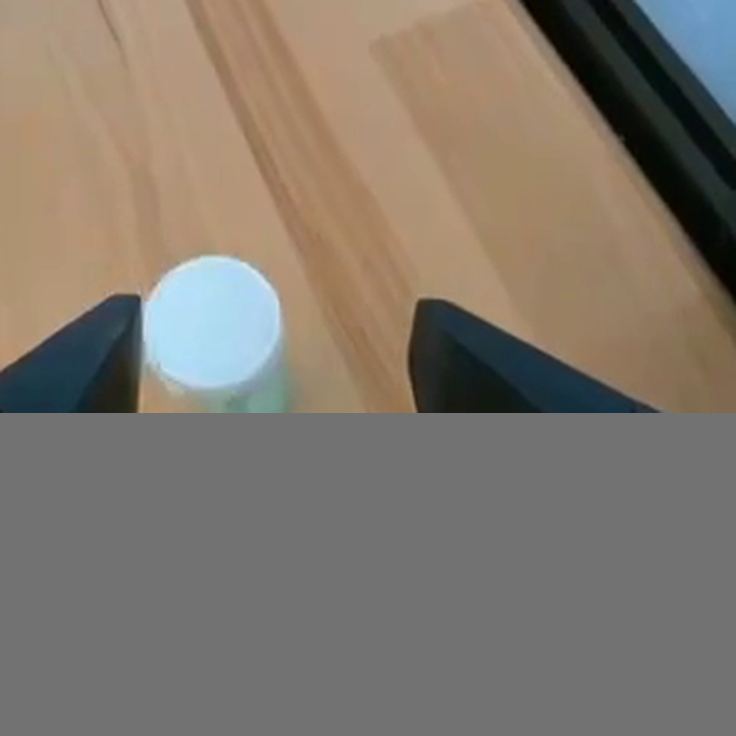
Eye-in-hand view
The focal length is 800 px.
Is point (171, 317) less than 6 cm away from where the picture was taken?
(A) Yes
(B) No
(B)

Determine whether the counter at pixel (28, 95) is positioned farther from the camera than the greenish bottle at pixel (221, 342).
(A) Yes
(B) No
(A)

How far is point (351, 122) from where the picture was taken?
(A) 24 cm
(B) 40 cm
(A)

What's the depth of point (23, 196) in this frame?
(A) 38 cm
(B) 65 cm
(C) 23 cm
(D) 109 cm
(C)

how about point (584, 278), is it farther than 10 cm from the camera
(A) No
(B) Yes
(B)

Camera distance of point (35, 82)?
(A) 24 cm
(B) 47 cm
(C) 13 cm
(A)

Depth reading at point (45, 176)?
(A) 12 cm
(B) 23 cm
(B)

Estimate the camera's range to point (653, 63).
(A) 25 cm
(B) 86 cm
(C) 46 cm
(A)

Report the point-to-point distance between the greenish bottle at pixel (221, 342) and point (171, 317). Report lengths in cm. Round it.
1 cm.

